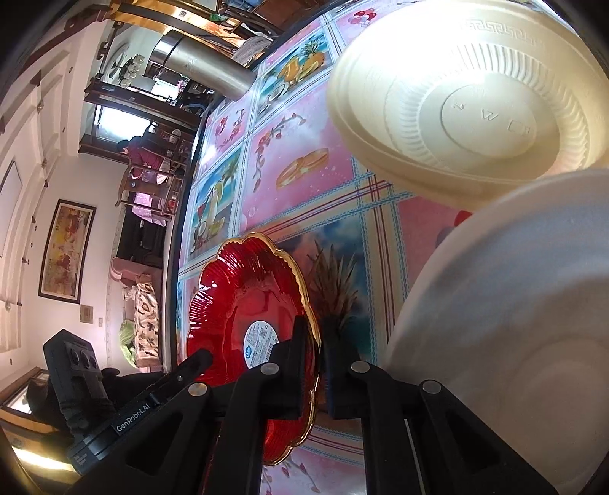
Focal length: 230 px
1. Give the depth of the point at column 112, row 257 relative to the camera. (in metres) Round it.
3.04 m.
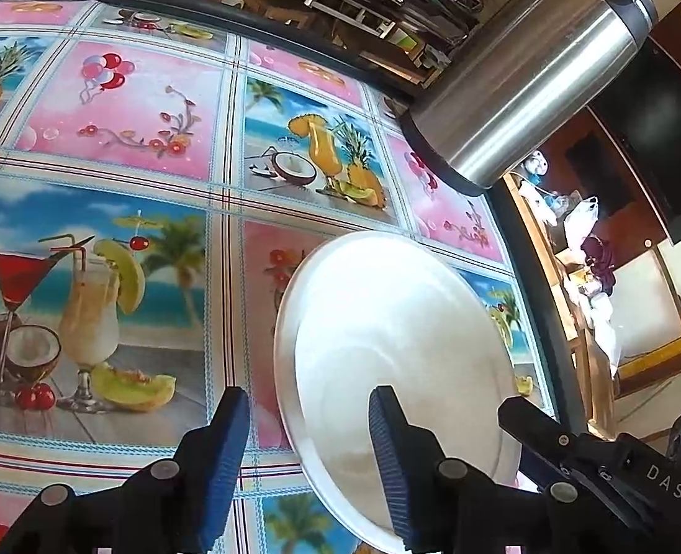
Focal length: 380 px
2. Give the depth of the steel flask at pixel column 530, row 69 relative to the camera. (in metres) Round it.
0.28 m.
